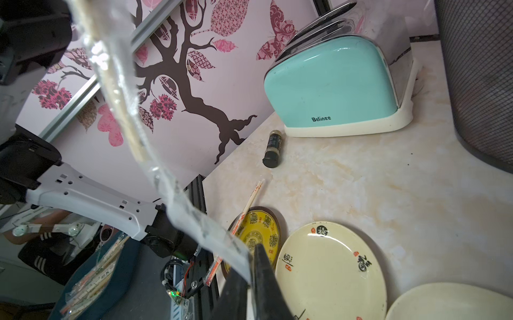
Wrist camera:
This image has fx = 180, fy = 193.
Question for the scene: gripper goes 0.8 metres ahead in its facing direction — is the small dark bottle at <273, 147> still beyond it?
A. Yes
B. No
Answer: B
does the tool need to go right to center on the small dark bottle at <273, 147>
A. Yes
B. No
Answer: A
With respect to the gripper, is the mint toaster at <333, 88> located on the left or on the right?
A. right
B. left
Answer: A
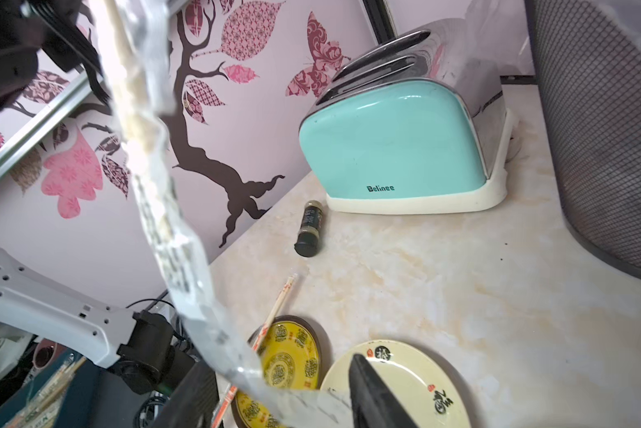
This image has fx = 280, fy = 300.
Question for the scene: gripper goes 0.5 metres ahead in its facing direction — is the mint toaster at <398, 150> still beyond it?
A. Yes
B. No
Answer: B
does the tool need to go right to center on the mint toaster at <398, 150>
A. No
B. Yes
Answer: B
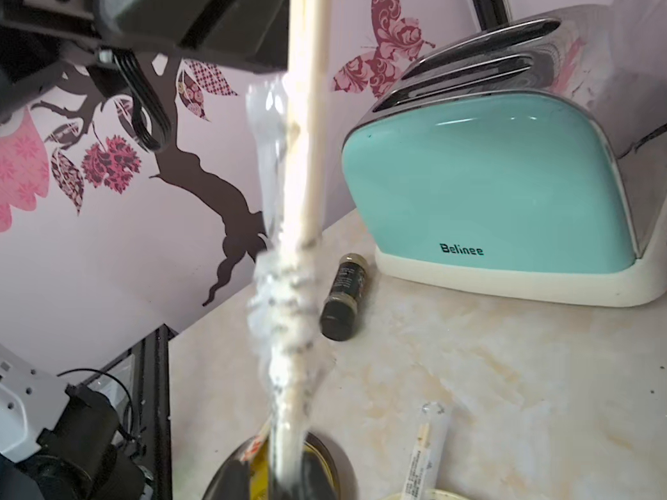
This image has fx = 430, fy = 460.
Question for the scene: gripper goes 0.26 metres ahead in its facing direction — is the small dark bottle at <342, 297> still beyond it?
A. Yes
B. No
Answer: A
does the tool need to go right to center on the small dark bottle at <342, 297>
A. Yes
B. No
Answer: A
